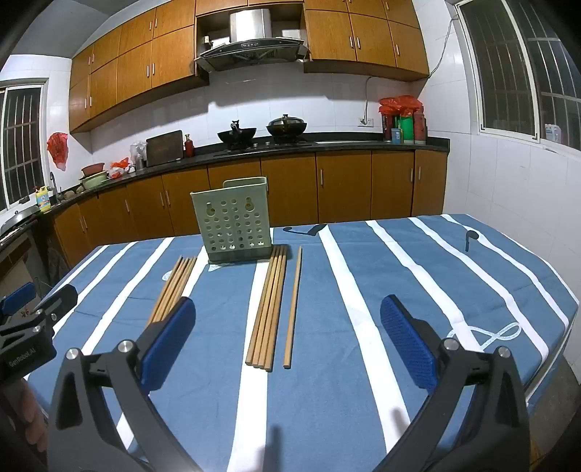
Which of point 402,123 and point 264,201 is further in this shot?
point 402,123

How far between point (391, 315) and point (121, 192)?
201.9 cm

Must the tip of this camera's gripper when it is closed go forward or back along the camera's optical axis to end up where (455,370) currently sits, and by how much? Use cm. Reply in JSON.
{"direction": "back", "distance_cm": 8.1}

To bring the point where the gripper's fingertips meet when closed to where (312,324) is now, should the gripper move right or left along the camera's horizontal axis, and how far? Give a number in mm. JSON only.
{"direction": "right", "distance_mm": 29}

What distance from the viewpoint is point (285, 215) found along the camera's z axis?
1631 mm

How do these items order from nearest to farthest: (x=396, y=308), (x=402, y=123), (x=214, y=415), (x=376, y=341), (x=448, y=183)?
(x=396, y=308)
(x=214, y=415)
(x=376, y=341)
(x=448, y=183)
(x=402, y=123)

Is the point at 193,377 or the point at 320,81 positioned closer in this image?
the point at 193,377

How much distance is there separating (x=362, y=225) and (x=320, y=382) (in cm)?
41.7

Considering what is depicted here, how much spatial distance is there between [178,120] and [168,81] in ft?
1.64

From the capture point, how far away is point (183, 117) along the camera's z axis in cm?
174.8

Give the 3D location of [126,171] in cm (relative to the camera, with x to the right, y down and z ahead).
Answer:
(-167.9, -67.2, 178.9)

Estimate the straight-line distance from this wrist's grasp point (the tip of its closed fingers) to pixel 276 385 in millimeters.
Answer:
128

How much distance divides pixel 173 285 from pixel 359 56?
197.4 cm

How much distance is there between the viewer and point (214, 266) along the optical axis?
0.41 meters

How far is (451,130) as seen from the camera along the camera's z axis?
1328 millimetres

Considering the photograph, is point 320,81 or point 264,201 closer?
point 264,201

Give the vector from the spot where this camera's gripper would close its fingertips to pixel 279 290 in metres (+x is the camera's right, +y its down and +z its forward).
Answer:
(-0.016, 0.043, 0.194)

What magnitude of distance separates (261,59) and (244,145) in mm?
838

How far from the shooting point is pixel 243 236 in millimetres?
400

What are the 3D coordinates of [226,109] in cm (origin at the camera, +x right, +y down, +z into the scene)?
(-57.5, -117.5, 176.2)

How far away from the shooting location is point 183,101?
5.526 ft

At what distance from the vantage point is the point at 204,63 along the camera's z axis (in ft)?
4.31

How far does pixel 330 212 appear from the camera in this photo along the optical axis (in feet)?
5.37

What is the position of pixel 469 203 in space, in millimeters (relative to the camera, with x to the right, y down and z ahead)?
(1411, -261, 1308)

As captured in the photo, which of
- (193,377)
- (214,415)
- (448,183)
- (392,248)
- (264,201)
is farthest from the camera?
(448,183)

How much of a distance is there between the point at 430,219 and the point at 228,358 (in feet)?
1.96

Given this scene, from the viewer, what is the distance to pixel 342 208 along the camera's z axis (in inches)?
64.15
